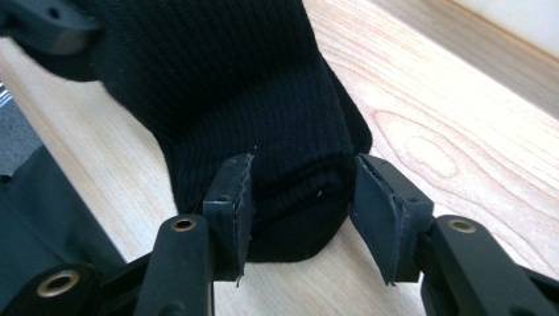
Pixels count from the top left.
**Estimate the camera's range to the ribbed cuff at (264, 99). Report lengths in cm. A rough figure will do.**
10 cm

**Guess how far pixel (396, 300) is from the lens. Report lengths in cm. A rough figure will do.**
11 cm

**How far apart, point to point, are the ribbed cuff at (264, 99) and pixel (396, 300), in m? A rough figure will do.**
0.09 m

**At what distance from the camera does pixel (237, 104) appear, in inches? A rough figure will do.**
4 in

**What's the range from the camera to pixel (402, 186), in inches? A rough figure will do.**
3 in

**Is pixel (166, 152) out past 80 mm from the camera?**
yep

